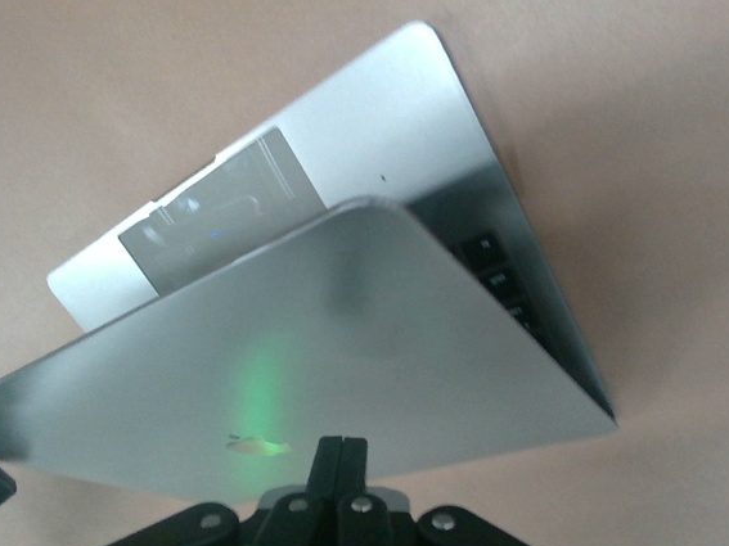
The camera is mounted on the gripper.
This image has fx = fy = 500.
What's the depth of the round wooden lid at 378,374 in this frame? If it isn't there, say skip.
skip
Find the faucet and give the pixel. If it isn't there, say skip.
skip
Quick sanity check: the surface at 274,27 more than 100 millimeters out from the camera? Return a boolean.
true
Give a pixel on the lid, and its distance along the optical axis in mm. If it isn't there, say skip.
324,351, 188 millimeters
